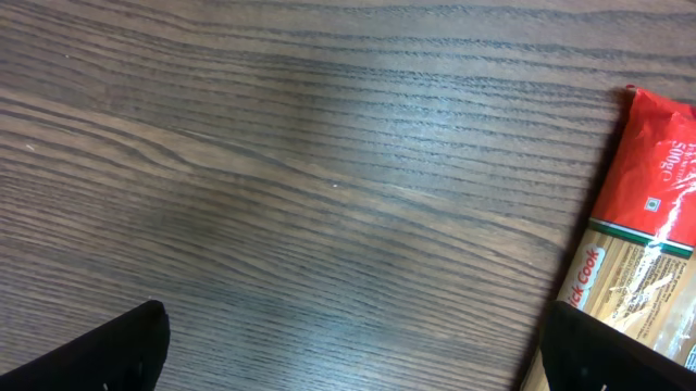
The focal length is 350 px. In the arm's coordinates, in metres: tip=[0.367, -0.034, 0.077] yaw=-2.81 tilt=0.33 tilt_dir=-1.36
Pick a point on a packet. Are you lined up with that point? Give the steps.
Packet: pixel (629, 284)
Spot straight below the gripper: (340, 242)
Error right in the picture ≈ 0.127 m
Error up in the picture ≈ -0.011 m
Picture right, in the arm's axes = (cos(yaw), sin(yaw)) = (cos(-2.81), sin(-2.81)) = (-0.946, -0.326)
Picture up, in the arm's axes = (-sin(yaw), cos(yaw)) = (0.326, -0.946)
Move = error right × picture right + error up × picture up = 0.127 × (-0.946, -0.326) + (-0.011) × (0.326, -0.946) = (-0.124, -0.031) m
New position = tip + move = (0.367, -0.034) + (-0.124, -0.031) = (0.243, -0.065) m
Distance to move = √((-0.124)² + (-0.031)²) = 0.128 m
Lined up (within 0.02 m)? 0.128 ≥ 0.02, so no
